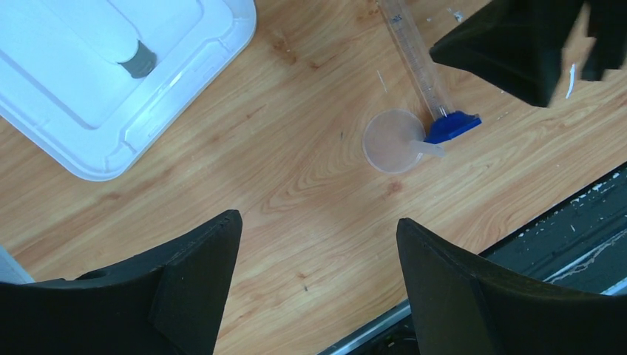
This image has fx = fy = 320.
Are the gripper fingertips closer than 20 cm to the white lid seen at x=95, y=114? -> no
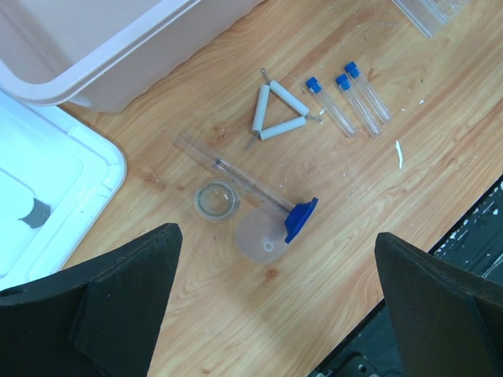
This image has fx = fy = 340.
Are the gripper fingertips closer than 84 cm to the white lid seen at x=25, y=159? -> yes
